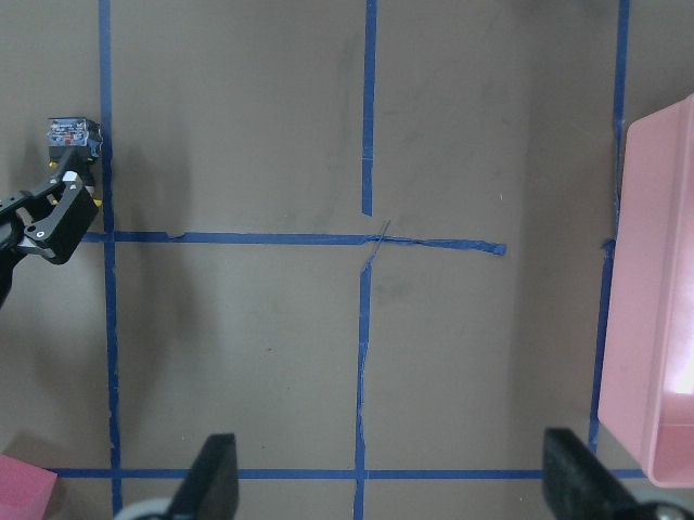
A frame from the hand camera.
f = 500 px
Question: Please tell me the depth of point (63, 82) as seen from the camera. Tell me briefly.
Answer: Maybe 45.9cm.

Question: Depth reading at point (668, 66)? Tell me briefly.
Answer: Roughly 47.0cm from the viewpoint.

Question: Estimate the distance between the camera and point (599, 25). Tell me briefly.
Answer: Close to 46.5cm.

Question: Say how much deeper point (513, 70) sits than point (207, 491). Tell me briefly.
Answer: About 35.0cm further away.

Question: From the camera, how far is point (550, 59)? Answer in a sentence.
Answer: It's about 46.7cm away.

Question: Depth of point (54, 477) from the viewer? Tell me briefly.
Answer: Maybe 49.4cm.

Question: For the log: distance between point (513, 70) and point (63, 82)? Answer in a sentence.
Answer: My estimate is 41.4cm.

